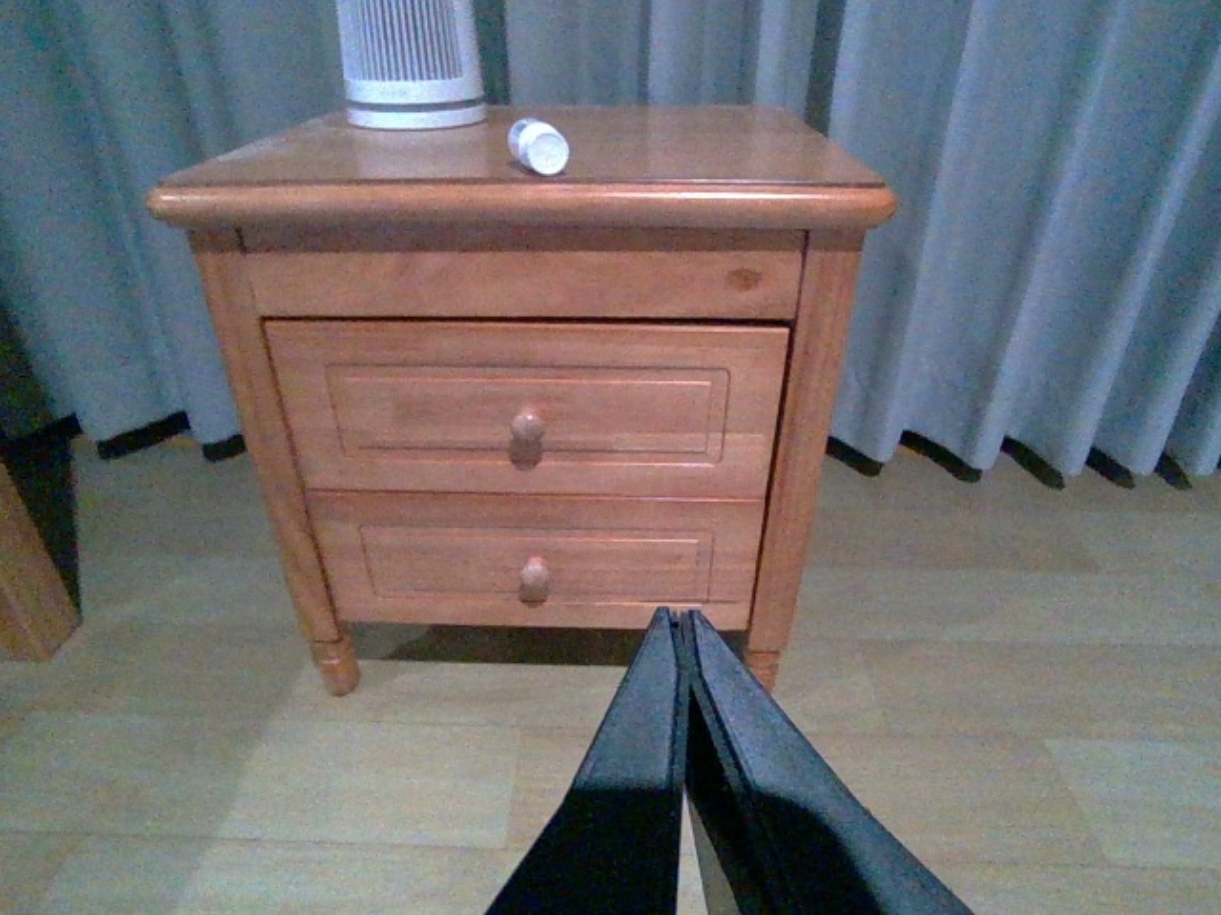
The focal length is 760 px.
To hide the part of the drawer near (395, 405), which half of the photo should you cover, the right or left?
left
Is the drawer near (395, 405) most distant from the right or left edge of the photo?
right
